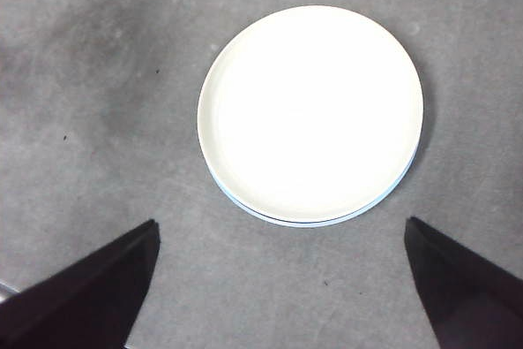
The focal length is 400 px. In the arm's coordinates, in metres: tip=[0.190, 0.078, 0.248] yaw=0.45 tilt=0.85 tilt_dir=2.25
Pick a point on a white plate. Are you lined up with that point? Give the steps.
White plate: at (309, 114)
Where the gripper would land if lowered vertically: (351, 292)
Gap right in the picture ~ -0.028 m
Gap up in the picture ~ 0.160 m
Picture right, in the arm's axes = (cos(yaw), sin(yaw)) = (cos(0.45), sin(0.45)) = (0.900, 0.435)
Picture up, in the arm's axes = (-sin(yaw), cos(yaw)) = (-0.435, 0.900)
Move = gap right * picture right + gap up * picture up = -0.028 * (0.900, 0.435) + 0.160 * (-0.435, 0.900) = (-0.095, 0.132) m
New position = tip + move = (0.190, 0.078) + (-0.095, 0.132) = (0.095, 0.210) m
Length of the move = sqrt((-0.095)**2 + 0.132**2) = 0.163 m
Lined up (within 0.02 m)? 0.163 >= 0.02, so no
